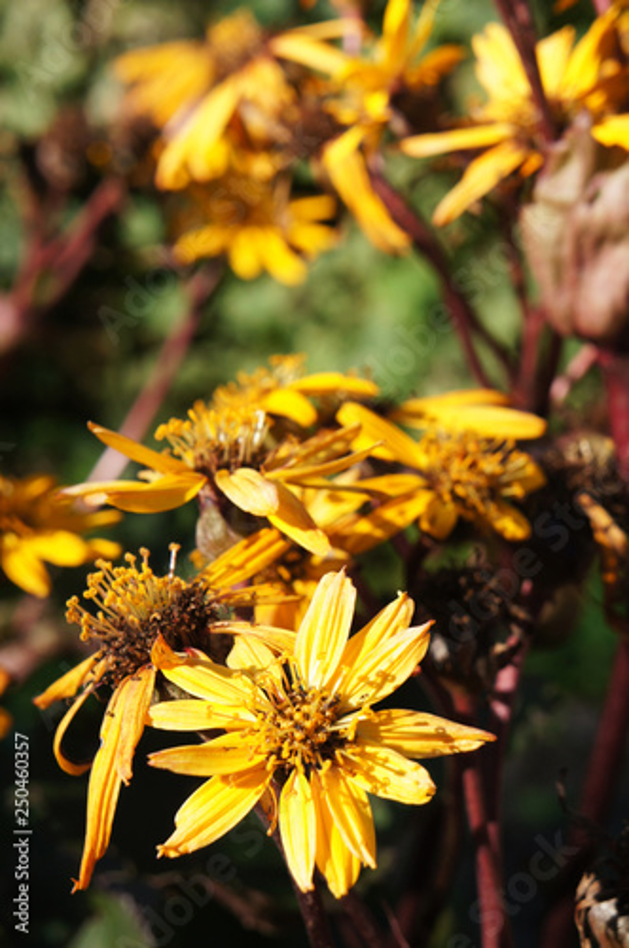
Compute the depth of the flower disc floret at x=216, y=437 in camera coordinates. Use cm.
37.0 centimetres
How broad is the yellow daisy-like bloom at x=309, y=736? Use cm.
6.9 centimetres
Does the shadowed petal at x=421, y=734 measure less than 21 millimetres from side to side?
yes
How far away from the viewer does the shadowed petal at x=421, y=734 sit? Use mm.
304 millimetres
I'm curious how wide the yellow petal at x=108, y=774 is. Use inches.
0.3 inches
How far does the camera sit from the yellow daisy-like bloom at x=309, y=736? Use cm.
30.8 centimetres
